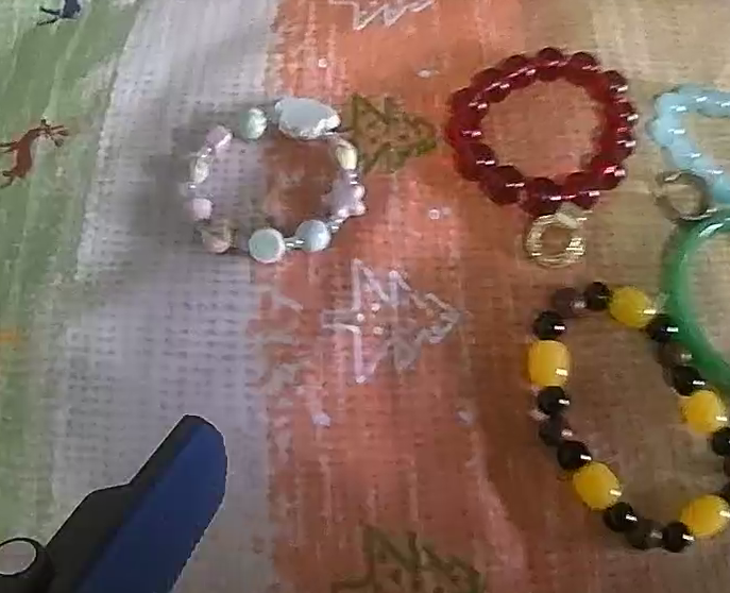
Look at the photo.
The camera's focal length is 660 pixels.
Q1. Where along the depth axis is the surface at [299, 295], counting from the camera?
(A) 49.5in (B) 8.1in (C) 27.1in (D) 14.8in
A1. B

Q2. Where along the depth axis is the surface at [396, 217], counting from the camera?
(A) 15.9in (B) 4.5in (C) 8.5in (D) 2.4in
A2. C

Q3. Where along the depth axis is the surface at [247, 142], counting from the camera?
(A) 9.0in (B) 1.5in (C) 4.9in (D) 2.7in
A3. A

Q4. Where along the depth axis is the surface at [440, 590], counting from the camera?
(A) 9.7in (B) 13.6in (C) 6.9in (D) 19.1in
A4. C

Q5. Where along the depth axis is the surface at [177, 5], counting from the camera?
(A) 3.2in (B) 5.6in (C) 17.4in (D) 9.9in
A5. D

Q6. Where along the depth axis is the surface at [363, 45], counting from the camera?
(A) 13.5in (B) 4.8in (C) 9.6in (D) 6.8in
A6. C

